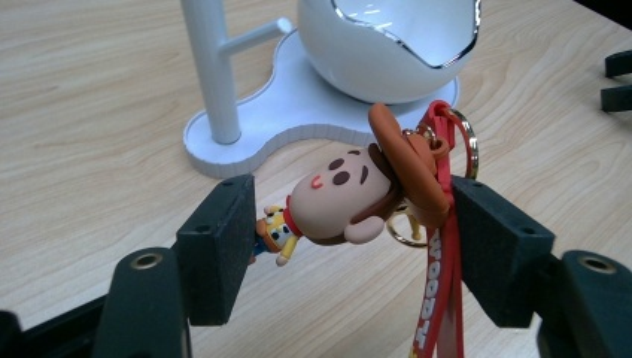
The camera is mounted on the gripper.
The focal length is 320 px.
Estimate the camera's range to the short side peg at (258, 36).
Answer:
150 millimetres
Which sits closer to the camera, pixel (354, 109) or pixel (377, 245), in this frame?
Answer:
pixel (377, 245)
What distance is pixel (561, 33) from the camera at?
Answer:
401 millimetres
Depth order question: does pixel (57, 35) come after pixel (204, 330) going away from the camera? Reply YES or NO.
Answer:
YES
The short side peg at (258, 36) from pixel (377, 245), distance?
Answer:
140 millimetres
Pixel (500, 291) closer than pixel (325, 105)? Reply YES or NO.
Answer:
YES
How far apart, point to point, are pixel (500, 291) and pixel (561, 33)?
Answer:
472 millimetres
